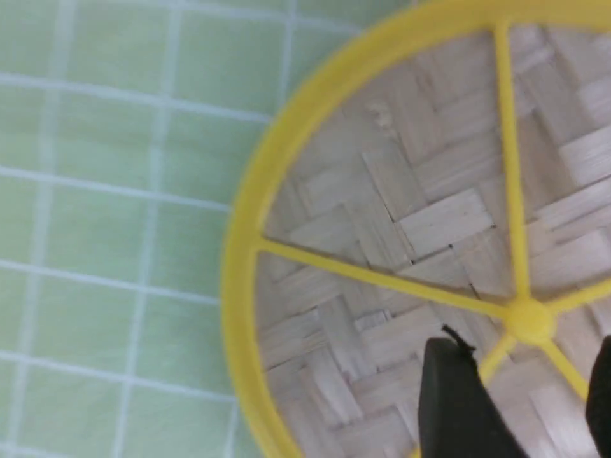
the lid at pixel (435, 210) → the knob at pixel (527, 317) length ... 5 centimetres.
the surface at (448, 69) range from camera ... 24 centimetres.
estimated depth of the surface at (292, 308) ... 23 centimetres.
